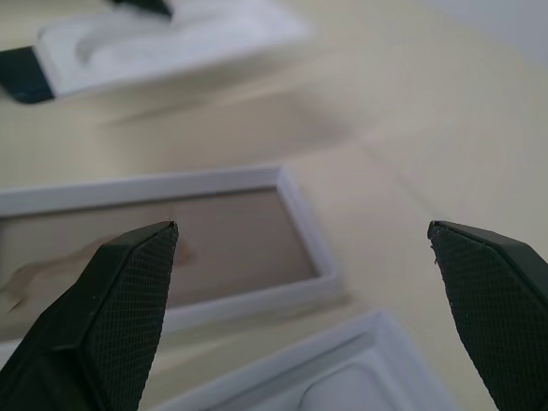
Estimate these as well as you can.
pixel column 119, row 330 vs pixel column 367, row 158, which is further away pixel column 367, row 158
I need to know: is pixel column 386, row 165 over 8 in from the camera? Write 1 for yes and 0 for no. 1
How far from pixel column 523, row 261 is pixel column 386, row 165, in inches? Number only. 8.9
Please tell me the depth of pixel column 528, row 311 as seen from the camera. (in inches) Number only. 2.5
Could you check which is nearer to the camera, pixel column 523, row 261 or pixel column 175, row 230? pixel column 523, row 261
